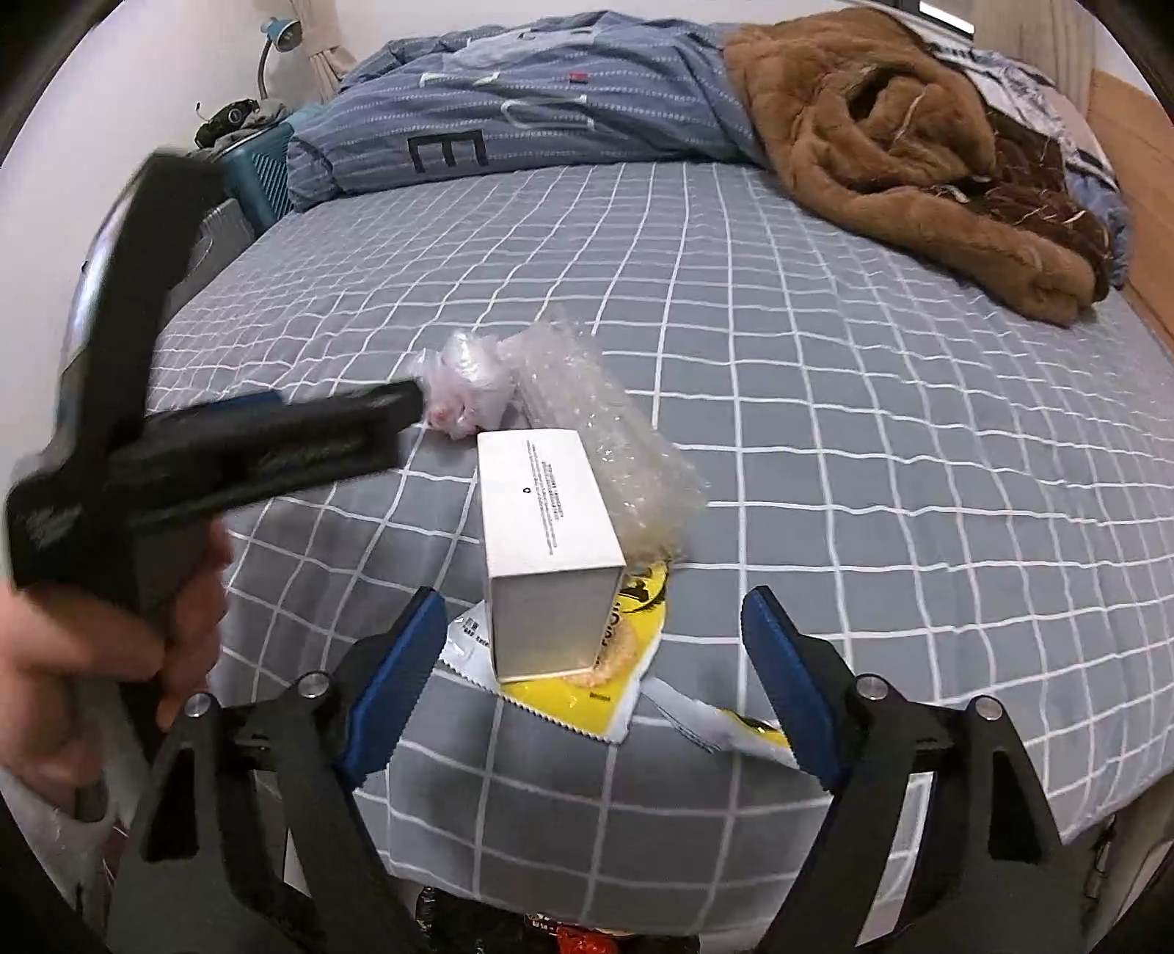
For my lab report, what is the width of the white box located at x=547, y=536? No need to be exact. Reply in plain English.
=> It's about 4 cm across.
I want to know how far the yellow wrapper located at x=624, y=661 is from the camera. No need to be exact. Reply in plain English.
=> Depth: 17 cm.
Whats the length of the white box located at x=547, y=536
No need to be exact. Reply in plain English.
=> Roughly 10 cm at its longest.
